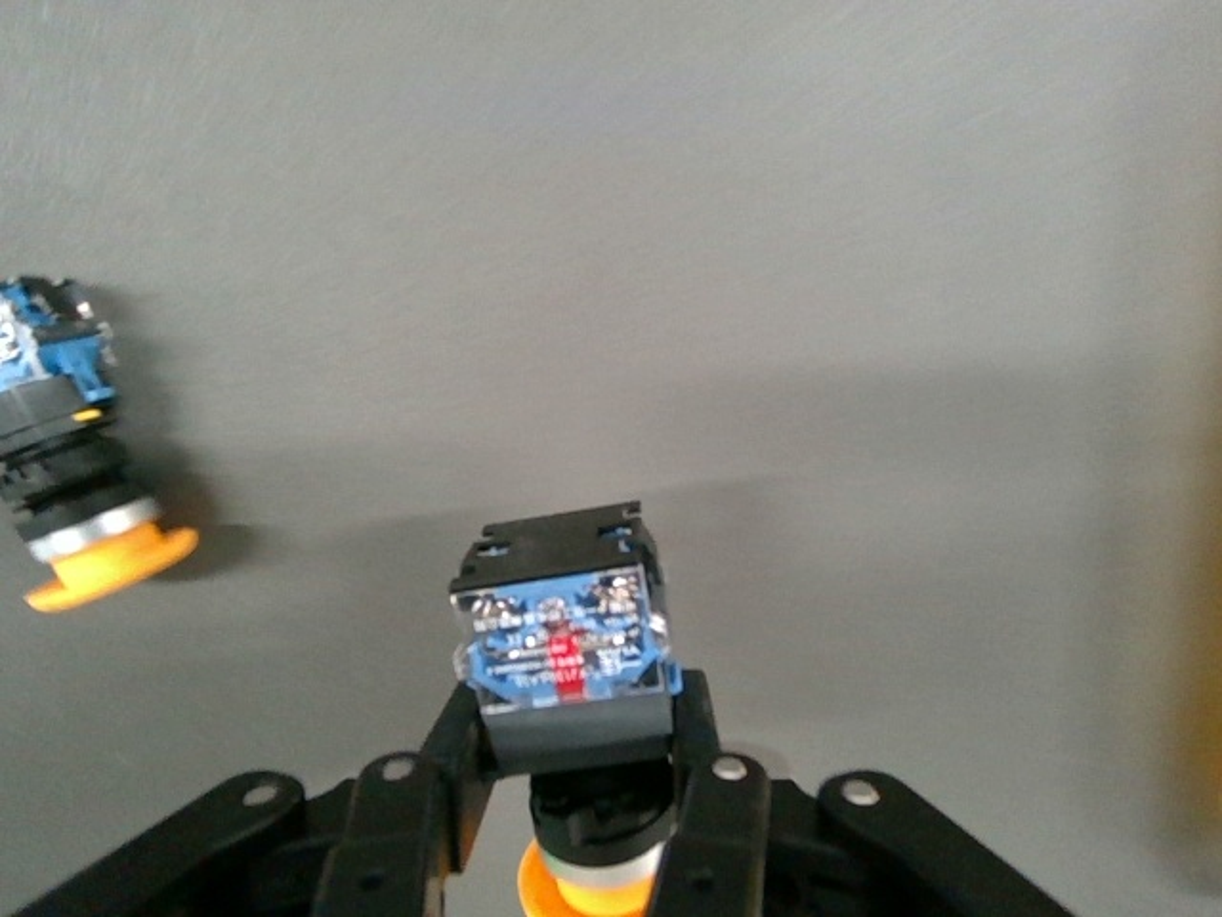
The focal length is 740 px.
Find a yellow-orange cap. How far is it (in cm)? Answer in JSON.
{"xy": [117, 562], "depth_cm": 18.5}
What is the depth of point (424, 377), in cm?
20.9
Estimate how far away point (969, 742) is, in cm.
26.2
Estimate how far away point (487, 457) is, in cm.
21.7
